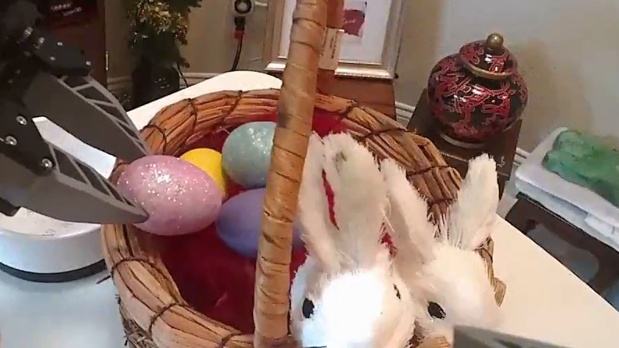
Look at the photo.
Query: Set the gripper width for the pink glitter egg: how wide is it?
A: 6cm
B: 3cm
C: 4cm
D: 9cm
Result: C
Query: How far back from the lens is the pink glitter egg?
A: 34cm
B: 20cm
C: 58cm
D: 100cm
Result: A
